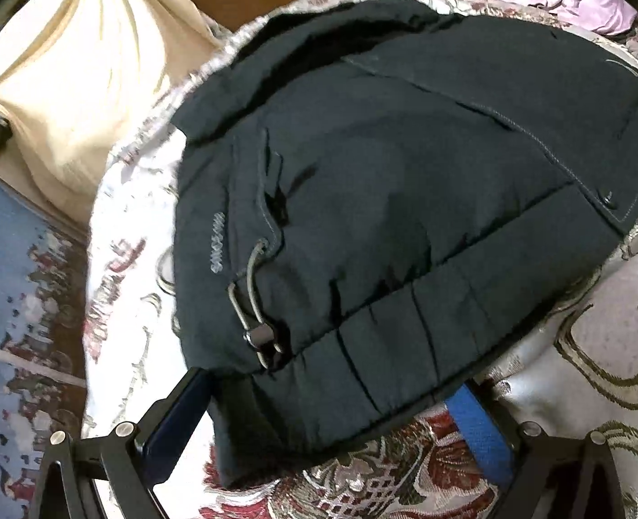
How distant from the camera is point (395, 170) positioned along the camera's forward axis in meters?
0.119

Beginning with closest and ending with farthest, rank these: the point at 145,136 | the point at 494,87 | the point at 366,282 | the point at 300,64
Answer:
the point at 366,282
the point at 494,87
the point at 300,64
the point at 145,136

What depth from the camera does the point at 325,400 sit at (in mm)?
90

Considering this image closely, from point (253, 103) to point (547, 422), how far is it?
387 mm

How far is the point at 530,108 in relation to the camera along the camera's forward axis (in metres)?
0.118

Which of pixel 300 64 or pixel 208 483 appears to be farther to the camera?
pixel 300 64

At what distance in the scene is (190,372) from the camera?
10.0 centimetres

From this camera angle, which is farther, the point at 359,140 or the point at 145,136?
the point at 145,136

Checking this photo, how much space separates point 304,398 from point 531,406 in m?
0.087

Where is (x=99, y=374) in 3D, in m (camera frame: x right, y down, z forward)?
(-0.209, 0.100, 0.184)

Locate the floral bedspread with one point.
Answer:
[603,360]

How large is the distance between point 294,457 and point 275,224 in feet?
0.338

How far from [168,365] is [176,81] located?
1.254 m

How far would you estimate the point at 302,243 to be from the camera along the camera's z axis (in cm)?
12.2

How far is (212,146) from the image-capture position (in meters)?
0.300

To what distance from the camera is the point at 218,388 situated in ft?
0.350

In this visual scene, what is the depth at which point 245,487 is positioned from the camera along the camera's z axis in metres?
0.092

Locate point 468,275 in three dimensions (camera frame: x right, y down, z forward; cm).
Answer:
(5.4, 0.5, 9.1)
